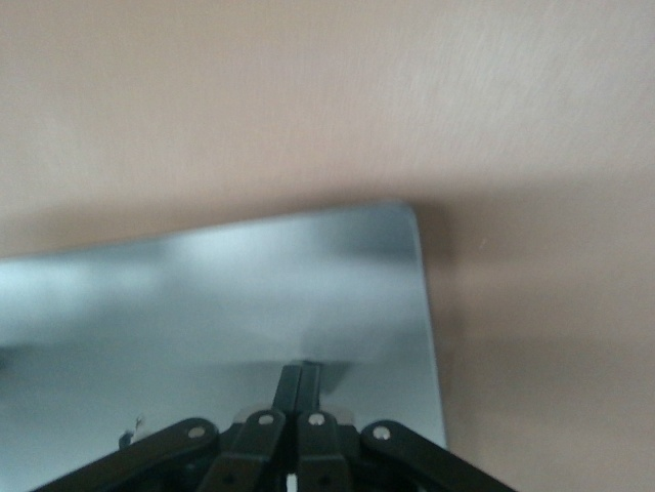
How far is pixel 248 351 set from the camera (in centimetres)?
17.7

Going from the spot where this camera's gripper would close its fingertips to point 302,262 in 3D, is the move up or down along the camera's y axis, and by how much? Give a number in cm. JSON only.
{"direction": "up", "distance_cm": 5.4}

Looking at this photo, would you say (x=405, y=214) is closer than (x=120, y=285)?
Yes

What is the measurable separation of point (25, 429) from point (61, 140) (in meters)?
0.177

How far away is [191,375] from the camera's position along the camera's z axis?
19.0 centimetres

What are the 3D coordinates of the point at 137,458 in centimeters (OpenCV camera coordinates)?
(-4.8, 5.3, 9.8)

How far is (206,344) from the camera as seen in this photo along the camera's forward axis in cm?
18.3

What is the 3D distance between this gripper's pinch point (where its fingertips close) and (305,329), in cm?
2.6

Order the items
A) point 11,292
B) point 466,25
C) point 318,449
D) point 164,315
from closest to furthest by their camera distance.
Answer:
point 318,449 → point 466,25 → point 164,315 → point 11,292

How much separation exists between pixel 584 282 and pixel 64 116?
23.6cm

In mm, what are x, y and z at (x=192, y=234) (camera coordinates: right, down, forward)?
(-60, -6, 173)

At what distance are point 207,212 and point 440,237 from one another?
10.1 centimetres

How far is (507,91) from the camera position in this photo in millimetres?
134

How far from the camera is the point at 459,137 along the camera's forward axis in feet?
0.464

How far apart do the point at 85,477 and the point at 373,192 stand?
0.122 m

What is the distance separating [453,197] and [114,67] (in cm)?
15.8

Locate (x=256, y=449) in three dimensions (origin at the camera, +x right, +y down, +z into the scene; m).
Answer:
(-0.019, 0.052, 0.101)

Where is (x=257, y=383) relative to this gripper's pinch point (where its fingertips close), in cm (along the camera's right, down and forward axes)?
(-2.2, 0.2, 1.6)

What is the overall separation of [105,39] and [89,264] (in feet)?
0.345

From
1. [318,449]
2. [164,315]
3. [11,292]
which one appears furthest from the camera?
[11,292]

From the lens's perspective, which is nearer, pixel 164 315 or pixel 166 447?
pixel 166 447

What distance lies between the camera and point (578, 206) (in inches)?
5.33

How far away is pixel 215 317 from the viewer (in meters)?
0.178

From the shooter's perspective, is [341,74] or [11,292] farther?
[11,292]

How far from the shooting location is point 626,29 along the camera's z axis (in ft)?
0.399

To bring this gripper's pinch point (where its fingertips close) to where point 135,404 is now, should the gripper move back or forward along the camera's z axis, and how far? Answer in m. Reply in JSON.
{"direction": "forward", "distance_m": 0.041}

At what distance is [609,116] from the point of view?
127mm
